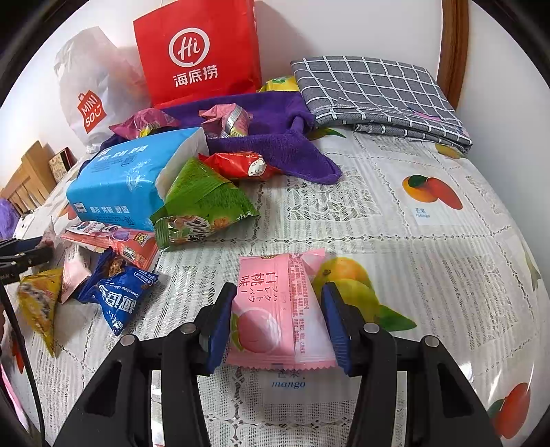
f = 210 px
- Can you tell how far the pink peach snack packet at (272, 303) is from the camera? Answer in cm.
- 9.9 cm from the camera.
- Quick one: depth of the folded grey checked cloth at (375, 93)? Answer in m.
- It's roughly 0.296 m from the lens.
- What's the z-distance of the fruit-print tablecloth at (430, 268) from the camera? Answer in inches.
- Close to 5.0 in.
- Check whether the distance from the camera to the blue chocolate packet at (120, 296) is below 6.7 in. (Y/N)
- Y.
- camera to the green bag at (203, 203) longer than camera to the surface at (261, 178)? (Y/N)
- N.
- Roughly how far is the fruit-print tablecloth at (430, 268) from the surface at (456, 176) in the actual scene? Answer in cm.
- Best guess: 18.1 cm.
